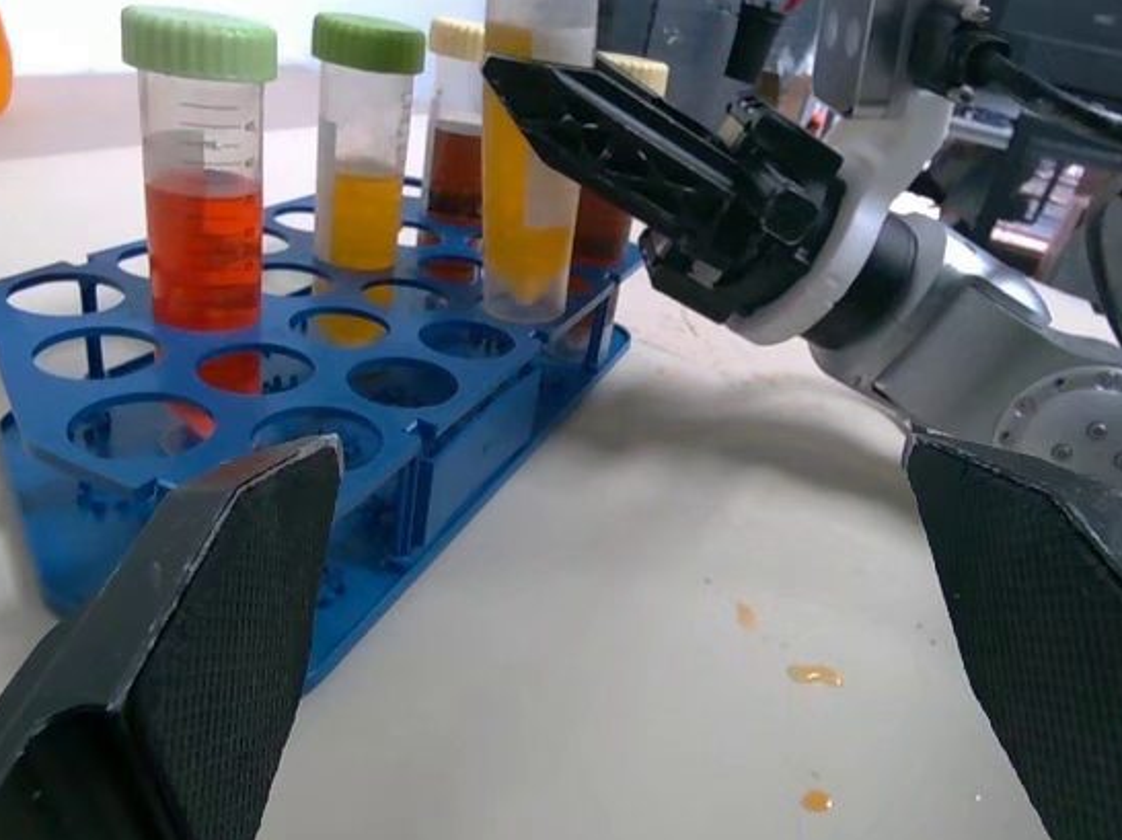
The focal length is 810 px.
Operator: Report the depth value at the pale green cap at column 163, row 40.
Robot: 18.3 centimeters
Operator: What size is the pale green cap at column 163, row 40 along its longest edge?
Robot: 3.4 centimeters
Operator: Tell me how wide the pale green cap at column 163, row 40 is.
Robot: 1.5 centimeters
